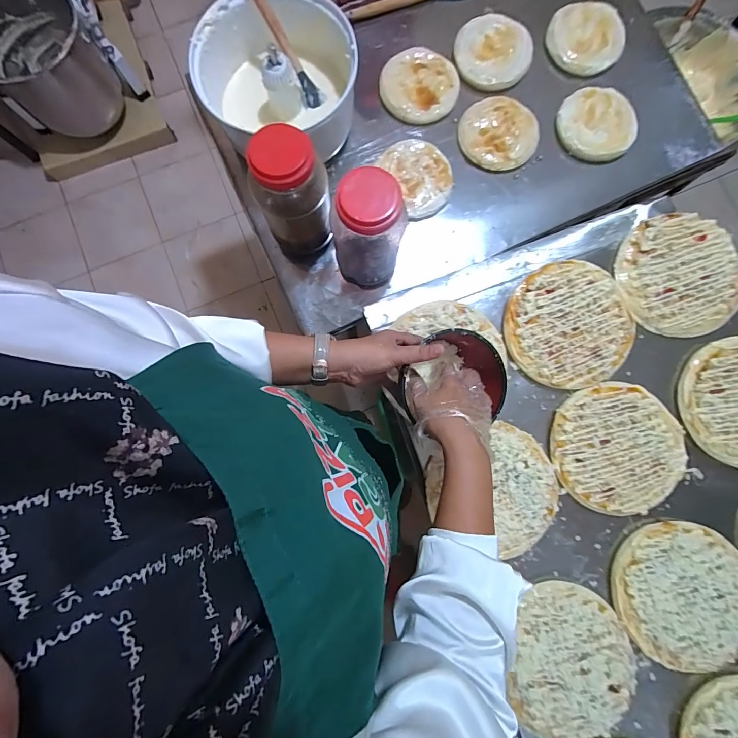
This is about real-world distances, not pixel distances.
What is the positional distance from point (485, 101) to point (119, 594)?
93.6 cm

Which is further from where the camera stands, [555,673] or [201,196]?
[201,196]

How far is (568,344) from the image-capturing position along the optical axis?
60.8 cm

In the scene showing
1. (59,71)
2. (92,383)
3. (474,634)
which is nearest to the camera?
(92,383)

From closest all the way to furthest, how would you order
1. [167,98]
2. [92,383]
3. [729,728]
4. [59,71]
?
[92,383] → [729,728] → [59,71] → [167,98]

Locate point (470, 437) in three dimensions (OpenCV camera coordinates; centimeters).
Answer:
(10.3, 6.9, 38.3)

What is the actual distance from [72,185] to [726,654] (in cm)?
244.1

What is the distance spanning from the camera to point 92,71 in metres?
1.43

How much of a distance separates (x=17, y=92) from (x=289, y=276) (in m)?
1.53

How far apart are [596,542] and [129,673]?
68.0 centimetres

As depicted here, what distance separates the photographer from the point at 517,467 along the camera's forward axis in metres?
0.59

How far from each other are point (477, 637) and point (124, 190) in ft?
6.61

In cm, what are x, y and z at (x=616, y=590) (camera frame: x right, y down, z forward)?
(37.8, 33.8, 57.7)

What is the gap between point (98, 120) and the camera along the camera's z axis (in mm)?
1466

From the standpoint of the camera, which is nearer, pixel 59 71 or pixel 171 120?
pixel 59 71

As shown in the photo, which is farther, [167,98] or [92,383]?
[167,98]

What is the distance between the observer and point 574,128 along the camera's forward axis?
2.435ft

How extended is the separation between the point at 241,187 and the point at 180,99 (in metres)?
1.40

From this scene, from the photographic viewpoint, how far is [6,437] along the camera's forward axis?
0.429 feet

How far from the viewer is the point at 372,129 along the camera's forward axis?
0.75 meters

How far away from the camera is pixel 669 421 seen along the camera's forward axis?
600mm

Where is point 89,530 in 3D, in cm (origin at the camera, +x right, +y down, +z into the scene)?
(-10.8, 6.2, 14.6)

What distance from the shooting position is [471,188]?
2.432ft
